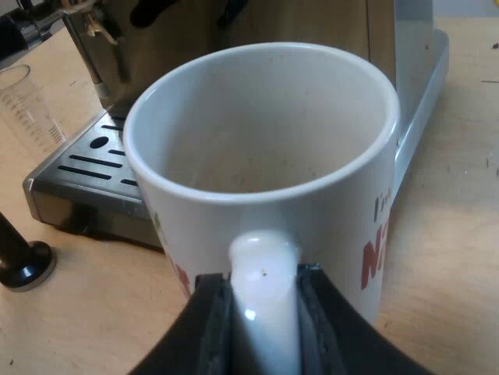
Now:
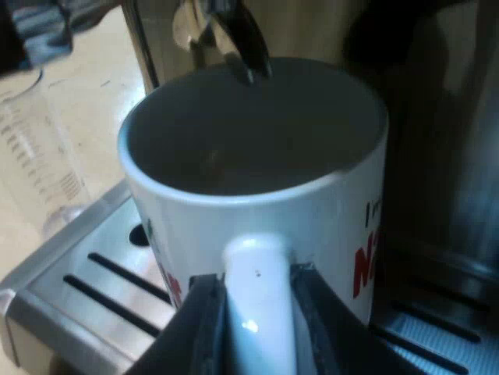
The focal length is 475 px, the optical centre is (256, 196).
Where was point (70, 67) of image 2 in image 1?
[47, 78]
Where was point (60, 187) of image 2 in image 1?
[50, 135]
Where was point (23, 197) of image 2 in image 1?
[29, 144]
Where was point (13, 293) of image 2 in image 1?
[32, 179]
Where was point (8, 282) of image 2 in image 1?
[29, 175]
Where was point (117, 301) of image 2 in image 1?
[86, 173]
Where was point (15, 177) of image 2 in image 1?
[23, 131]
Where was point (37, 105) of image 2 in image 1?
[30, 86]
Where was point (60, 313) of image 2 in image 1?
[58, 182]
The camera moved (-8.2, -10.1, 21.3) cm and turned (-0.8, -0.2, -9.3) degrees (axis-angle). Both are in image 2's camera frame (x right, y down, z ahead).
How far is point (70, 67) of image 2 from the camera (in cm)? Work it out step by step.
Same point in image 1: (47, 78)
Lens distortion: small
Without the rotation = (47, 78) rotated by (0.8, 0.2, 9.3) degrees = (71, 39)
Parallax in y = 39 - 67 = -28 px
Pixels from centre = 39 - 196 = -157 px
Depth = (focal length · move down - pixels from centre · move ahead) / parallax = (475 · (-10.1) - (-157) · 21.3) / (-28) = (-4797.5 - (-3344.1)) / (-28) = -1453.4 / (-28) = 51.9 cm
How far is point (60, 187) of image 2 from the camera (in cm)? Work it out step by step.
Same point in image 1: (50, 135)
Lens distortion: small
Without the rotation = (50, 135) rotated by (0.8, 0.2, 9.3) degrees = (65, 96)
Parallax in y = 96 - 187 = -91 px
Pixels from centre = 96 - 196 = -100 px
Depth = (focal length · move down - pixels from centre · move ahead) / parallax = (475 · (-10.1) - (-100) · 21.3) / (-91) = (-4797.5 - (-2130)) / (-91) = -2667.5 / (-91) = 29.3 cm
